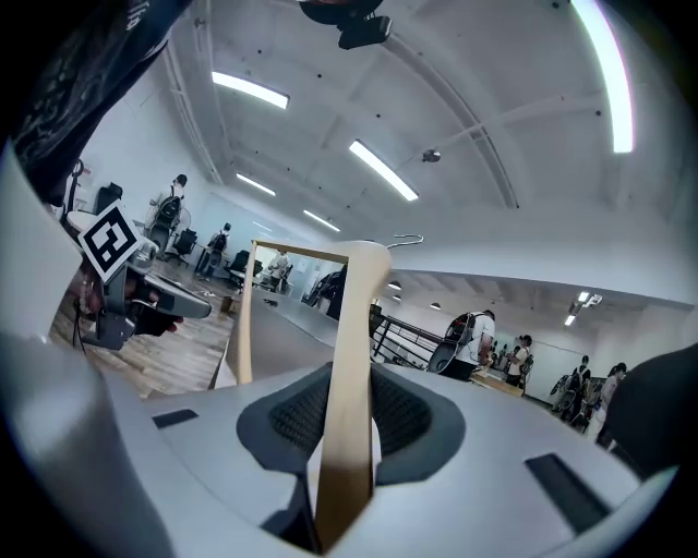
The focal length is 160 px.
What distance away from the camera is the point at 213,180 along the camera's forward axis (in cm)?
442.2

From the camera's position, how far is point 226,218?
193.65 inches

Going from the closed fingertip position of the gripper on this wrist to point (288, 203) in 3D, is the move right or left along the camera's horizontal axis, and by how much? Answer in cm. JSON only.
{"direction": "left", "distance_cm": 244.9}

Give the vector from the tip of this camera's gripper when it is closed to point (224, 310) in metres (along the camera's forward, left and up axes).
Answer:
(2.654, 2.529, -0.524)

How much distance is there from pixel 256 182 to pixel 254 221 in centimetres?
153.3

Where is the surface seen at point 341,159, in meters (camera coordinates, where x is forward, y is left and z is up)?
(3.507, 0.246, 2.995)

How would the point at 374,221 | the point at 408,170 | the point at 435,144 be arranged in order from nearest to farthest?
1. the point at 435,144
2. the point at 408,170
3. the point at 374,221

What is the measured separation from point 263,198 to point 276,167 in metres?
1.358

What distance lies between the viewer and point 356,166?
11.670 feet

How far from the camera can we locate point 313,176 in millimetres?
4554

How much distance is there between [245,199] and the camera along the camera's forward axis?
513.3 cm

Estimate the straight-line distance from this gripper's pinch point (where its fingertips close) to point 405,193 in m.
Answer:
2.956

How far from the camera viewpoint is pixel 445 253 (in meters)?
3.206

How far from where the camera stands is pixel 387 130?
7.483ft

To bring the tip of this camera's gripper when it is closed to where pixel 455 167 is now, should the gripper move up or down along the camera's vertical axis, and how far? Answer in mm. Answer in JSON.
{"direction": "up", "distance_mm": 2110}

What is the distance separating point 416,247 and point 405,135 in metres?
2.538

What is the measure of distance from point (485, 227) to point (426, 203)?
1558mm

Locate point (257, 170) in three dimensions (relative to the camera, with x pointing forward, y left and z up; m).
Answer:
(4.864, 3.435, 4.047)

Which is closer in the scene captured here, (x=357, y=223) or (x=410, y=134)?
(x=410, y=134)

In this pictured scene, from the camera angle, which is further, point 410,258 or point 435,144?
point 410,258

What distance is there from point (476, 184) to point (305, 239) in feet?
18.585

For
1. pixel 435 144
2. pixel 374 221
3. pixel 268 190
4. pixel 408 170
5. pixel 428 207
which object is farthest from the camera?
pixel 374 221

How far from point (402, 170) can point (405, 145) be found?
631 millimetres

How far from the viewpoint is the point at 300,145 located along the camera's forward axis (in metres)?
3.432

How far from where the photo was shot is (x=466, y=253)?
2796 mm

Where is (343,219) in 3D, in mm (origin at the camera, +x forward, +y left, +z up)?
(6380, 359, 2480)

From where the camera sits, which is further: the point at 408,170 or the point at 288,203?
the point at 288,203
